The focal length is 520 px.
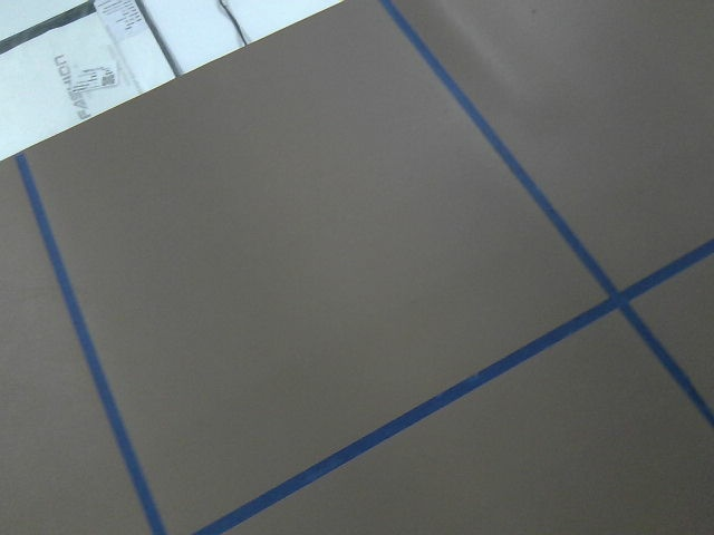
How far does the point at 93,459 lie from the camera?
1.315ft

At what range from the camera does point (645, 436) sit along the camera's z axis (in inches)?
14.81

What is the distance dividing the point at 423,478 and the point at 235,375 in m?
0.17

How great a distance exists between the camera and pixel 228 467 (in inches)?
15.41

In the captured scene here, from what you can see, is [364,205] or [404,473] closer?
[404,473]

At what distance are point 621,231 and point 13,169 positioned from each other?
56.0cm

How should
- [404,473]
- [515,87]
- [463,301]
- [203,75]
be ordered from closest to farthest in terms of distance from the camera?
[404,473]
[463,301]
[515,87]
[203,75]

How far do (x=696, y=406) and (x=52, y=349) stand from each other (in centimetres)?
50.9

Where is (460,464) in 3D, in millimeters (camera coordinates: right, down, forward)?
(75, 142, 380)

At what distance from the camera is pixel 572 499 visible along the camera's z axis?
0.37 m

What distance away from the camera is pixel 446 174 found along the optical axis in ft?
1.52

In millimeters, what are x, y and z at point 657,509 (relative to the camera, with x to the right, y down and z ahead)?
(209, 167, 359)

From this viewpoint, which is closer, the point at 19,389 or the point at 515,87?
the point at 19,389

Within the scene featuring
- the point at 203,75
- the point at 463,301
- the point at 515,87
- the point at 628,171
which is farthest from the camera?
the point at 203,75

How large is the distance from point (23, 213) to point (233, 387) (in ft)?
0.88

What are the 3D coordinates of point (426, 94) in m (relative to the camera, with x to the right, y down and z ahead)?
(0.066, -0.168, 0.494)

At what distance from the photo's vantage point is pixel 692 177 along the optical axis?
17.50 inches

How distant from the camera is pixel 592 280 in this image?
0.42m

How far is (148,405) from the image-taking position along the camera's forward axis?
1.351 ft

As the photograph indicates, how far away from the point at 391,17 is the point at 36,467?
516mm

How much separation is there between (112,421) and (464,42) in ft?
1.53

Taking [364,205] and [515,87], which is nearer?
[364,205]

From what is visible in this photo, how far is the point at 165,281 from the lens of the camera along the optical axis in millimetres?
447
